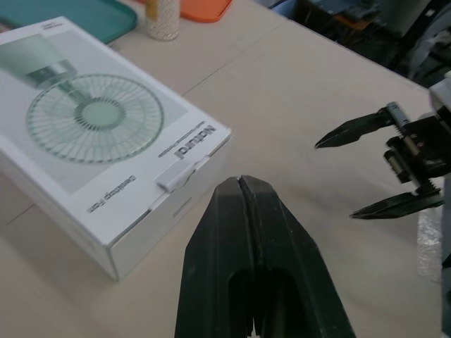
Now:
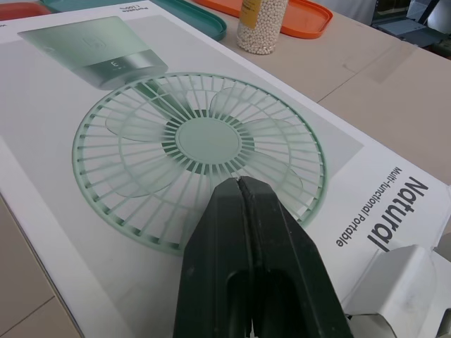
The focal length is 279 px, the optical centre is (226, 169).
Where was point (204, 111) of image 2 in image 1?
[99, 98]
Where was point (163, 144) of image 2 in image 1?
[75, 118]
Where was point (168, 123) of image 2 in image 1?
[77, 106]
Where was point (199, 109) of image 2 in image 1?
[96, 97]
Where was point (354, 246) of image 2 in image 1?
[166, 158]
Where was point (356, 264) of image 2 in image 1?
[165, 164]
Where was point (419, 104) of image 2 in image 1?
[285, 75]
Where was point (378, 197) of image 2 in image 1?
[187, 136]
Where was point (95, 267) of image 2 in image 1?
[46, 171]
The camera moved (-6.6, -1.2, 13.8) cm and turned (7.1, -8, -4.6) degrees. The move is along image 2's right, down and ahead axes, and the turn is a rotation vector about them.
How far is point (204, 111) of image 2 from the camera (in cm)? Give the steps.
In image 1: (99, 98)
Lens distortion: small
Corrected for the turn = (99, 98) rotated by (-7.1, 8, 4.6) degrees = (150, 129)
Parallax in x = 150 − 204 = -54 px
Pixels from centre = 150 − 226 = -76 px
Depth = (focal length × move right − pixels from centre × move ahead) ÷ parallax = (279 × (-6.6) − (-76) × 13.8) ÷ (-54) = (-1841.4 − (-1048.8)) ÷ (-54) = -792.6 ÷ (-54) = 14.7 cm
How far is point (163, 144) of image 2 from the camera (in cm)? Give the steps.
In image 1: (75, 118)
Lens distortion: small
Corrected for the turn = (75, 118) rotated by (-7.1, 8, 4.6) degrees = (127, 146)
Parallax in x = 127 − 163 = -36 px
Pixels from centre = 127 − 226 = -99 px
Depth = (focal length × move right − pixels from centre × move ahead) ÷ parallax = (279 × (-6.6) − (-99) × 13.8) ÷ (-36) = (-1841.4 − (-1366.2)) ÷ (-36) = -475.2 ÷ (-36) = 13.2 cm
